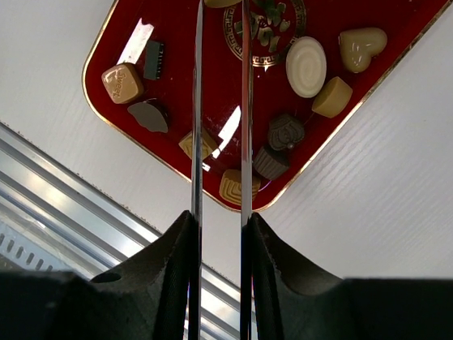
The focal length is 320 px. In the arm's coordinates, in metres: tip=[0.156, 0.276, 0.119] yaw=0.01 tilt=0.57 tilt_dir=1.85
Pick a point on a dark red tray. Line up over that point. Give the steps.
Dark red tray: pixel (403, 10)
Spot straight below the gripper: (245, 161)
Offset right in the picture ≈ 0.096 m
Offset up in the picture ≈ 0.103 m
Picture right, in the arm's axes = (cos(yaw), sin(yaw)) = (cos(0.01), sin(0.01)) = (1.000, 0.010)
Picture up, in the arm's axes = (-sin(yaw), cos(yaw)) = (-0.010, 1.000)
Move = offset right × picture right + offset up × picture up = 0.096 × (1.000, 0.010) + 0.103 × (-0.010, 1.000) = (0.095, 0.104) m
Goal = tip + move = (0.156, 0.276) + (0.095, 0.104) = (0.251, 0.380) m
Length of the move = √(0.095² + 0.104²) = 0.141 m
Lined up already (within 0.02 m)? 0.141 ≥ 0.02, so no
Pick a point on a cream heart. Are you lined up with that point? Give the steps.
Cream heart: pixel (360, 45)
Spot straight below the gripper: (245, 161)
Offset right in the picture ≈ 0.071 m
Offset up in the picture ≈ 0.083 m
Picture right, in the arm's axes = (cos(yaw), sin(yaw)) = (cos(0.01), sin(0.01)) = (1.000, 0.010)
Picture up, in the arm's axes = (-sin(yaw), cos(yaw)) = (-0.010, 1.000)
Move = offset right × picture right + offset up × picture up = 0.071 × (1.000, 0.010) + 0.083 × (-0.010, 1.000) = (0.070, 0.084) m
Goal = tip + move = (0.156, 0.276) + (0.070, 0.084) = (0.226, 0.360) m
Length of the move = √(0.070² + 0.084²) = 0.109 m
Lined up (within 0.02 m)? 0.109 ≥ 0.02, so no
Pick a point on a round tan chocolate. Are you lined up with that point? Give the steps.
Round tan chocolate: pixel (333, 99)
Spot straight below the gripper: (245, 161)
Offset right in the picture ≈ 0.058 m
Offset up in the picture ≈ 0.050 m
Picture right, in the arm's axes = (cos(yaw), sin(yaw)) = (cos(0.01), sin(0.01)) = (1.000, 0.010)
Picture up, in the arm's axes = (-sin(yaw), cos(yaw)) = (-0.010, 1.000)
Move = offset right × picture right + offset up × picture up = 0.058 × (1.000, 0.010) + 0.050 × (-0.010, 1.000) = (0.058, 0.051) m
Goal = tip + move = (0.156, 0.276) + (0.058, 0.051) = (0.214, 0.327) m
Length of the move = √(0.058² + 0.051²) = 0.077 m
Lined up (within 0.02 m)? 0.077 ≥ 0.02, so no
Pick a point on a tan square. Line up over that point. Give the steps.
Tan square: pixel (124, 87)
Spot straight below the gripper: (245, 161)
Offset right in the picture ≈ -0.087 m
Offset up in the picture ≈ 0.055 m
Picture right, in the arm's axes = (cos(yaw), sin(yaw)) = (cos(0.01), sin(0.01)) = (1.000, 0.010)
Picture up, in the arm's axes = (-sin(yaw), cos(yaw)) = (-0.010, 1.000)
Move = offset right × picture right + offset up × picture up = -0.087 × (1.000, 0.010) + 0.055 × (-0.010, 1.000) = (-0.088, 0.054) m
Goal = tip + move = (0.156, 0.276) + (-0.088, 0.054) = (0.068, 0.330) m
Length of the move = √((-0.088)² + 0.054²) = 0.103 m
Lined up already (within 0.02 m)? 0.103 ≥ 0.02, so no
